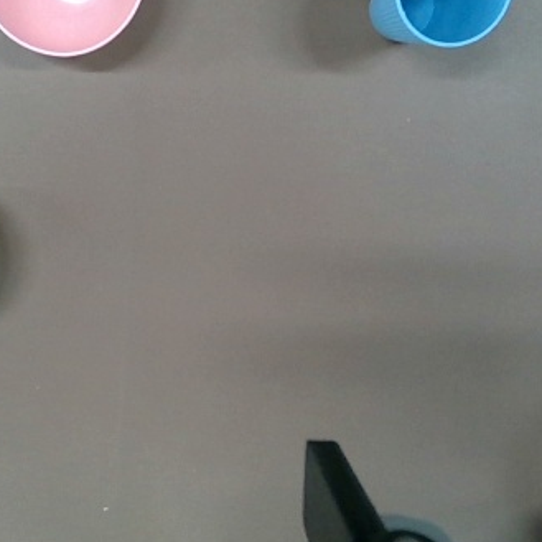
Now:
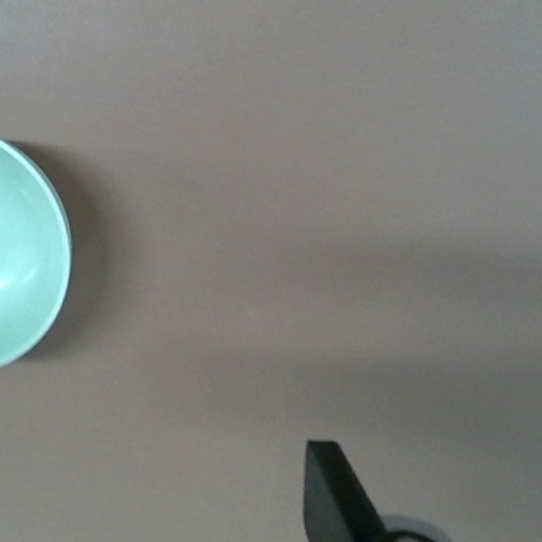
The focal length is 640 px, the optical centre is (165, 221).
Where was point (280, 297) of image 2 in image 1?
[117, 275]
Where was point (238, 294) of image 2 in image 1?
[90, 275]
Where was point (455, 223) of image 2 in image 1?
[218, 224]
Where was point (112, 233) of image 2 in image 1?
[9, 240]
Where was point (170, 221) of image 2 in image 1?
[45, 231]
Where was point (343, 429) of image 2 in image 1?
[162, 357]
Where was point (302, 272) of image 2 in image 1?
[129, 259]
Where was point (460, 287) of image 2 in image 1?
[224, 263]
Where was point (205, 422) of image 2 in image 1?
[75, 359]
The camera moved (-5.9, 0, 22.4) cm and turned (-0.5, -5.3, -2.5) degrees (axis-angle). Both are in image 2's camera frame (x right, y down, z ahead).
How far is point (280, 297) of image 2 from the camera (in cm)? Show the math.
Match in image 1: (117, 275)
Lens distortion: small
Without the rotation = (117, 275) rotated by (0.5, 5.3, 2.5) degrees = (174, 268)
Disparity in x = 174 - 280 = -106 px
Pixels from centre = 174 - 165 = 9 px
Depth = (focal length × move right - pixels from centre × move ahead) / disparity = (640 × (-5.9) - 9 × 22.4) / (-106) = (-3776 - 201.6) / (-106) = -3977.6 / (-106) = 37.5 cm
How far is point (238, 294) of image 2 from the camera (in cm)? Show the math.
Match in image 1: (90, 275)
Lens distortion: small
Without the rotation = (90, 275) rotated by (0.5, 5.3, 2.5) degrees = (147, 267)
Disparity in x = 147 - 238 = -91 px
Pixels from centre = 147 - 165 = -18 px
Depth = (focal length × move right - pixels from centre × move ahead) / disparity = (640 × (-5.9) - (-18) × 22.4) / (-91) = (-3776 - (-403.2)) / (-91) = -3372.8 / (-91) = 37.1 cm
